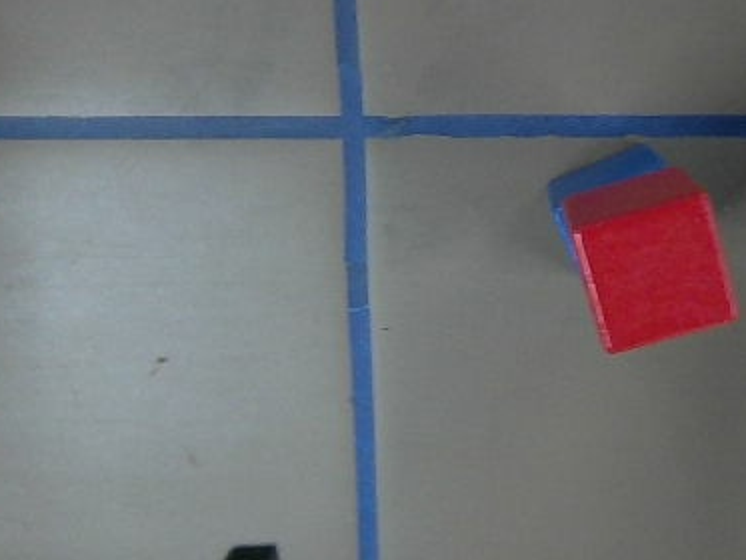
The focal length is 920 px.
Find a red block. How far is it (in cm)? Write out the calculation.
Location: (651, 255)
Endpoints: (630, 181), (673, 337)
Size in pixels = √((673 - 630)² + (337 - 181)²) = 162 px
Real size ≈ 6.1 cm
Distance = focal length · real size / size in pixels = 920 · 6.1 / 162 = 34.6 cm
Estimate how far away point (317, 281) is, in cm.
42.6
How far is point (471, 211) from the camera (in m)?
0.418
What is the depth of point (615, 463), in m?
0.448
